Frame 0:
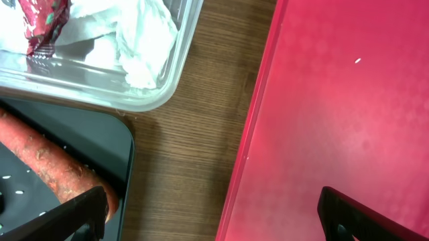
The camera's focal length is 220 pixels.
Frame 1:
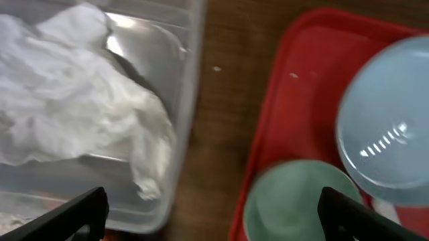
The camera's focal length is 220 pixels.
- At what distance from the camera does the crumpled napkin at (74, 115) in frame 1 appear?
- 0.228 m
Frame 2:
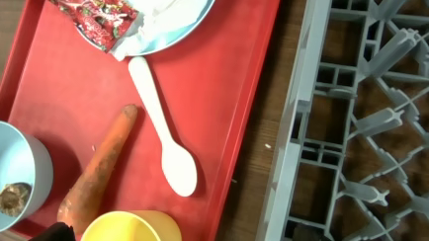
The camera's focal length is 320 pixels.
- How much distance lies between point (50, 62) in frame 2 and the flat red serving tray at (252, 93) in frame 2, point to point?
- 0.248 m
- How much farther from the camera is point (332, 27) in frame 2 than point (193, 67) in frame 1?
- 0.083 m
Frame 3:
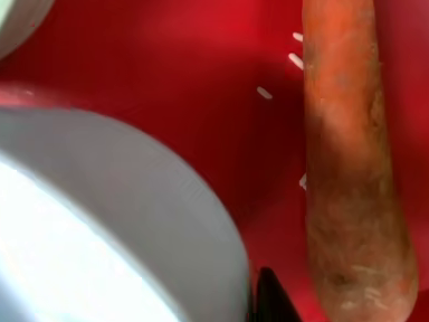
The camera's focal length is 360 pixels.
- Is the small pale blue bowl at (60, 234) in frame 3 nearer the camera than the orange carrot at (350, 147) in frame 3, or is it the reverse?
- the orange carrot
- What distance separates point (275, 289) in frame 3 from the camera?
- 0.078 m
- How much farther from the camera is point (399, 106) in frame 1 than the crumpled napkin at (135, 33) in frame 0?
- 0.066 m
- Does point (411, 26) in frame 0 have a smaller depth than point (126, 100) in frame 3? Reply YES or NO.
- NO
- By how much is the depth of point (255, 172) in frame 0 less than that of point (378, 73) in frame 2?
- 0.050 m
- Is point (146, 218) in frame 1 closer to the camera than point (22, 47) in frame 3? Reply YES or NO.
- NO
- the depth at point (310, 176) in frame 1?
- 0.256 m
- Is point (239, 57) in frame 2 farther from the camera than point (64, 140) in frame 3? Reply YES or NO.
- YES
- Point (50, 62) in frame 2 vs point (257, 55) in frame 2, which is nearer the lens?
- point (257, 55) in frame 2
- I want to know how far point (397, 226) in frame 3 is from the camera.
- 0.107 m
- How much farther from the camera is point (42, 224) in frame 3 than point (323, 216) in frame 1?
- 0.037 m
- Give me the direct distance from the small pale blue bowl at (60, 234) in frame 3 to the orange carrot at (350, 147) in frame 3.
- 0.102 m
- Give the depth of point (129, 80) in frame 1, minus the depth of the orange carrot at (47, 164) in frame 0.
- 0.037 m
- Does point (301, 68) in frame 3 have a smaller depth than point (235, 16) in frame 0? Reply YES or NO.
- YES
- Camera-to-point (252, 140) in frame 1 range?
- 0.256 m
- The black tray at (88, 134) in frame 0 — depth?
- 0.201 m
